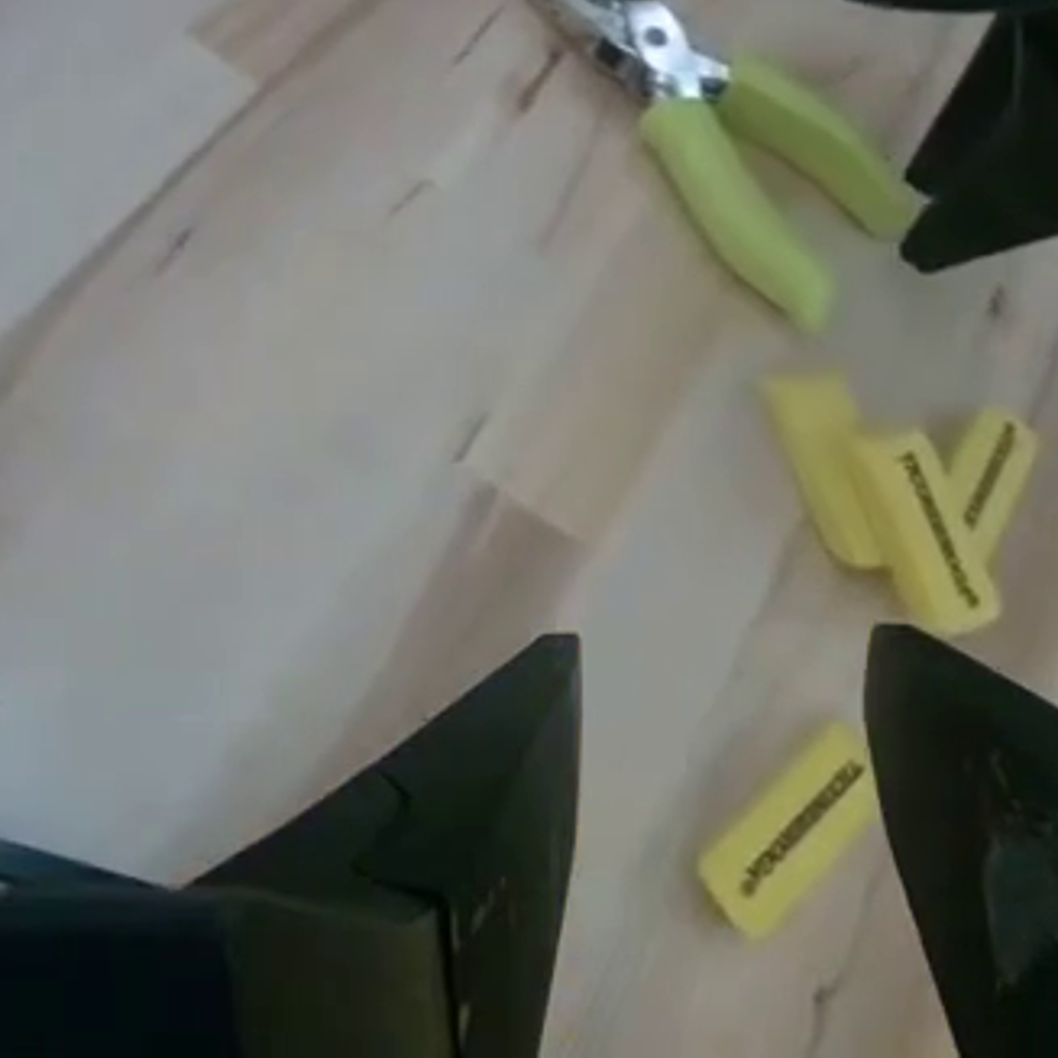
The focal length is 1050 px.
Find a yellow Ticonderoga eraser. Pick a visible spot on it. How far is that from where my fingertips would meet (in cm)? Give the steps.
Where the fingertips would meet: at (738, 669), depth ≈ 11.0 cm
Yellow Ticonderoga eraser: at (774, 852), depth ≈ 23.5 cm
Forward = object depth - fingertip depth = 23.5 - 11.0 = 12.5 cm
Right of the fingertips ≈ 2.0 cm
Down from the fingertips ≈ 6.3 cm
Total distance = √(forward² + right² + down²) = √(12.5² + 2.0² + 6.3²) = 14.1 cm
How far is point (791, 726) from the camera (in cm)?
25.8
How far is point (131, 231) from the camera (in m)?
0.239
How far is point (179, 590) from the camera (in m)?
0.217
